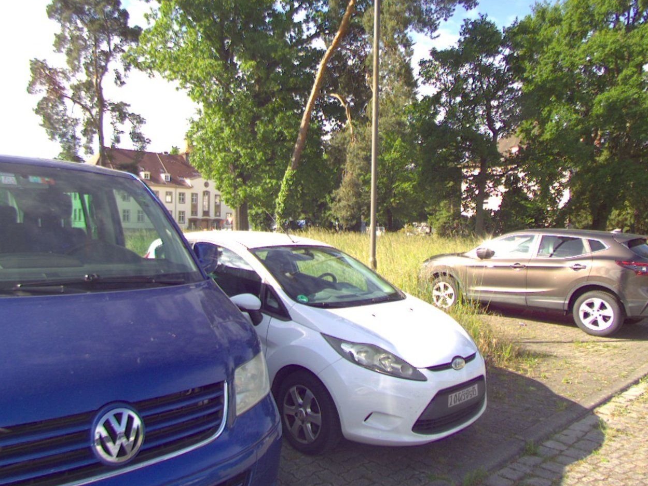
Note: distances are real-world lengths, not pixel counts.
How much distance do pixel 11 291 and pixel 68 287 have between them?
21 centimetres

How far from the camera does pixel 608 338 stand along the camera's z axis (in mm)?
7899

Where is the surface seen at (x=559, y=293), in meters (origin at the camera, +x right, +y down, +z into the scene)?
(3.75, 0.77, 8.51)

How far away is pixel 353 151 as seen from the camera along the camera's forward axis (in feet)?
99.3

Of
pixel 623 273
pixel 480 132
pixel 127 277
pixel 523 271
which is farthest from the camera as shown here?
pixel 480 132

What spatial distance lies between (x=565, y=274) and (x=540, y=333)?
3.54 feet

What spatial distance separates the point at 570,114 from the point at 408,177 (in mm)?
19432

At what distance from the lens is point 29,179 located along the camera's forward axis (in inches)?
99.9

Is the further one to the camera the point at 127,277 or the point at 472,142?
the point at 472,142

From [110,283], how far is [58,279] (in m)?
0.23

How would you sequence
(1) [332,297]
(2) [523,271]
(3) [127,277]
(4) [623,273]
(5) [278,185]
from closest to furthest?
1. (3) [127,277]
2. (1) [332,297]
3. (4) [623,273]
4. (2) [523,271]
5. (5) [278,185]

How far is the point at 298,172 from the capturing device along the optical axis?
3435 cm

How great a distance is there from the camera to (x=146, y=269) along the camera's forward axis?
2.49m

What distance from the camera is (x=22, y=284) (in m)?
1.95

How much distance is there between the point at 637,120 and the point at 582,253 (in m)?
38.3

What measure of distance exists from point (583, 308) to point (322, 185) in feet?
95.1

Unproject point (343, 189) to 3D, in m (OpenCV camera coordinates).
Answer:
(1.12, -3.11, 30.81)

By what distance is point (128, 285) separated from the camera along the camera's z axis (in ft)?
7.54

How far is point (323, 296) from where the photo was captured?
169 inches

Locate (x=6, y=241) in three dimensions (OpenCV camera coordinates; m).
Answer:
(-2.12, -0.01, 3.31)

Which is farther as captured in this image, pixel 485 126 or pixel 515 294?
pixel 485 126

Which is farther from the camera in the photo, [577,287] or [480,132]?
[480,132]

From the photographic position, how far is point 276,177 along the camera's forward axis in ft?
114
